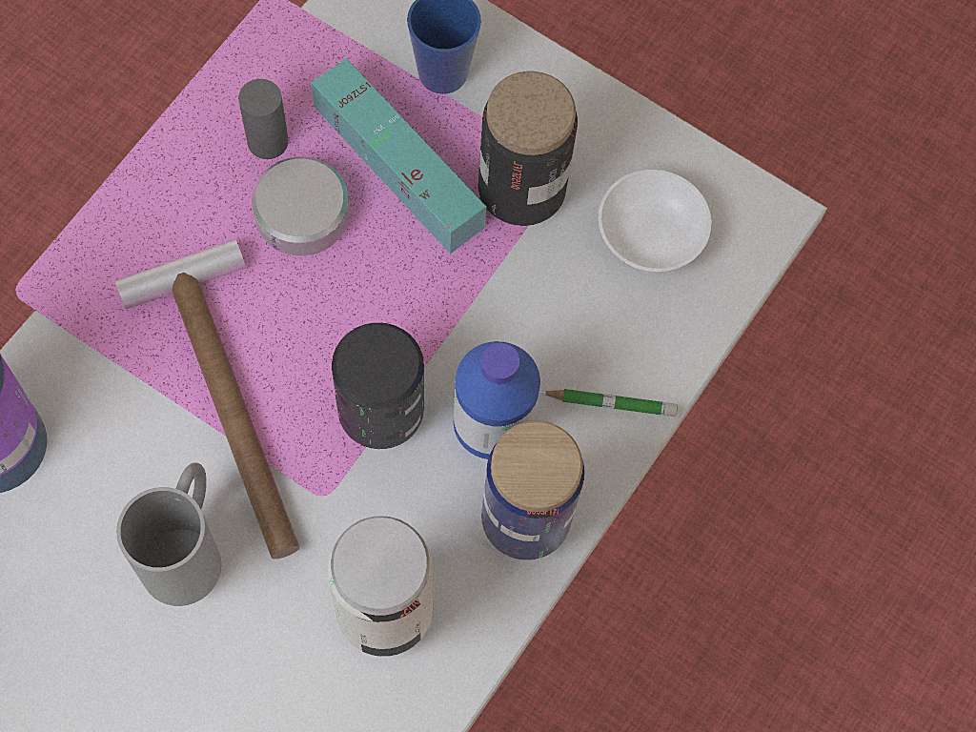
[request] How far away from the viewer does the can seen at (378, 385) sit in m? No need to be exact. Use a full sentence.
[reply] In camera coordinates, the can seen at (378, 385) has a depth of 1.3 m.
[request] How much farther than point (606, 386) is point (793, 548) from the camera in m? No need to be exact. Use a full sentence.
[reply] Along the optical axis, point (793, 548) is offset behind point (606, 386) by 0.8 m.
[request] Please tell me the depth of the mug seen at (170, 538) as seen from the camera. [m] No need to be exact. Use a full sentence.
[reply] The z-distance from the camera to the mug seen at (170, 538) is 1.4 m.
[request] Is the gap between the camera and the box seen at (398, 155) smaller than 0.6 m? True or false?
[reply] False.
